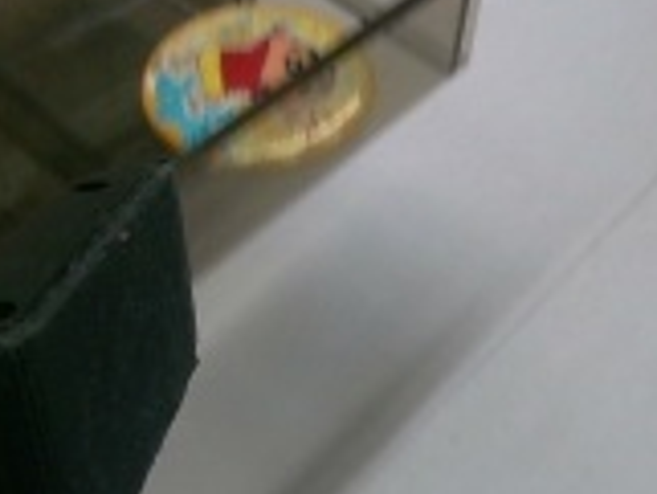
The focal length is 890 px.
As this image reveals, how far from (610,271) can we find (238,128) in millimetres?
134

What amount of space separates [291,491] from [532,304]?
3.14 inches

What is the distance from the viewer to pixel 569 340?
222mm

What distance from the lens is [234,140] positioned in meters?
0.14

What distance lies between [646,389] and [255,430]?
0.318 feet

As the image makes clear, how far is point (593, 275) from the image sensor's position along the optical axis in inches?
9.25

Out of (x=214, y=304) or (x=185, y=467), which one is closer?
(x=185, y=467)

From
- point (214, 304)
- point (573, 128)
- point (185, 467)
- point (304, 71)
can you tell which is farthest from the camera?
point (573, 128)

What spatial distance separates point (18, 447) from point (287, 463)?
13.3cm

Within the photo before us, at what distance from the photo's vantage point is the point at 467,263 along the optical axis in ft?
0.78

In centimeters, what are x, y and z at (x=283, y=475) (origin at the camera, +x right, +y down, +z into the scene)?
(-1.0, 5.3, 20.4)

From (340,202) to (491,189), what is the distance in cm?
4.4

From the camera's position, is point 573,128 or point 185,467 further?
point 573,128

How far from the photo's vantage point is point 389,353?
0.729 ft

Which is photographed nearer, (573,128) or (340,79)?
(340,79)

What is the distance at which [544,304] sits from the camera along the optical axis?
0.23 meters

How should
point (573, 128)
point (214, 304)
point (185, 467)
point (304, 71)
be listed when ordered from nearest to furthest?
point (304, 71) → point (185, 467) → point (214, 304) → point (573, 128)

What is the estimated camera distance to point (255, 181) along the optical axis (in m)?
0.15

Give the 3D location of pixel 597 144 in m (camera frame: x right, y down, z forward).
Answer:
(0.083, -0.031, 0.265)

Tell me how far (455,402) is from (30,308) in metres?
0.15

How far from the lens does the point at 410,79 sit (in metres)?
0.17

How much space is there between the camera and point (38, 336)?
0.08 metres

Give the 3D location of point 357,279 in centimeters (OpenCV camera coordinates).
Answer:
(0.8, 0.9, 23.7)
